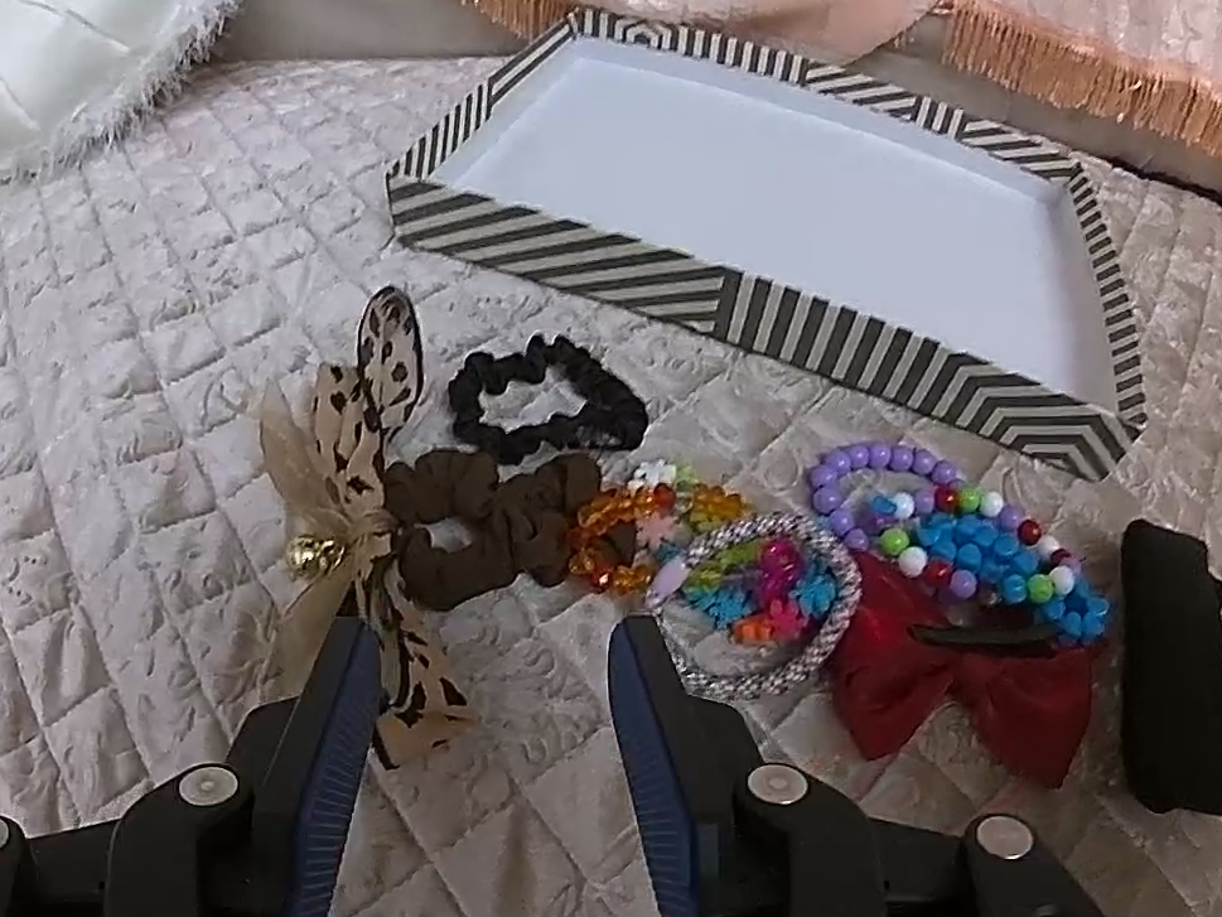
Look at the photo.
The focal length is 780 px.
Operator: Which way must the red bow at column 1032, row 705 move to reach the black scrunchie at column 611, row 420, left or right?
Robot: left
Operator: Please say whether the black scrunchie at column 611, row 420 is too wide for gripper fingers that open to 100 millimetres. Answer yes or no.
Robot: no
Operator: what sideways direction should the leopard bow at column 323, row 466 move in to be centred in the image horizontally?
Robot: right
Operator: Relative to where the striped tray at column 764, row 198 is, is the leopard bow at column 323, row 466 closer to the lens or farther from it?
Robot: closer
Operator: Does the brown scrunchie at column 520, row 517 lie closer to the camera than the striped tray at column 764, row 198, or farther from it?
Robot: closer
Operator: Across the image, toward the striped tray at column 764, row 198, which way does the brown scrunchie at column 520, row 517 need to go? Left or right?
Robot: right
